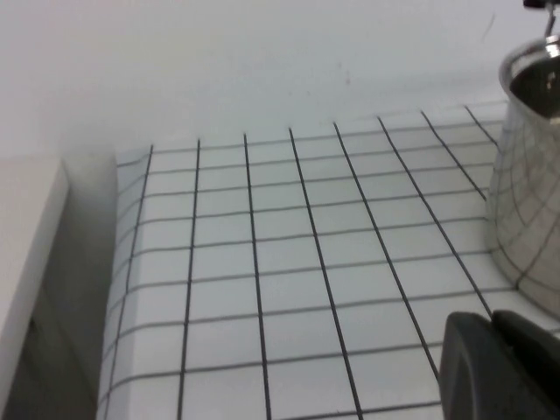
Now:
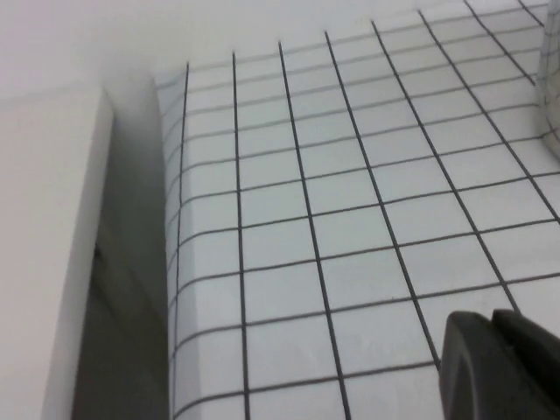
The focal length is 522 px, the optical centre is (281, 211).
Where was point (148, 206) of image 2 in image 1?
[94, 281]
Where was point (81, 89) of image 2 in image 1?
[38, 160]
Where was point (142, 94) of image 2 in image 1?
[101, 170]
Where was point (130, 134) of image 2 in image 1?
[84, 207]
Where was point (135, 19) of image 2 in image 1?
[102, 98]
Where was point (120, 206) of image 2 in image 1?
[63, 280]
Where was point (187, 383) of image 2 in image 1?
out of view
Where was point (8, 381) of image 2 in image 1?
out of view
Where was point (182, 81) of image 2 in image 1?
[143, 162]
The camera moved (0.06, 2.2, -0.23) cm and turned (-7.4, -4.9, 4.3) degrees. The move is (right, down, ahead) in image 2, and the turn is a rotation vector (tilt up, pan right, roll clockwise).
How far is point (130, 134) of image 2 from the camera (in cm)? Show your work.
Same point in image 1: (84, 207)
Lens distortion: small
Corrected for the turn = (84, 207) rotated by (7.4, 4.9, -4.3) degrees = (130, 153)
Shift in y = 153 − 134 = 19 px
Pixels from centre = 153 − 211 = -58 px
Depth = (focal length × move down − pixels from centre × move ahead) ÷ shift = (522 × 2.2 − (-58) × (-0.23)) ÷ 19 = (1148.4 − 13.34) ÷ 19 = 1135.06 ÷ 19 = 59.7 cm
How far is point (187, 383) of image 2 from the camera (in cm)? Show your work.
Same point in image 1: out of view, so can't triangulate
Estimated depth ≈ 29.1 cm
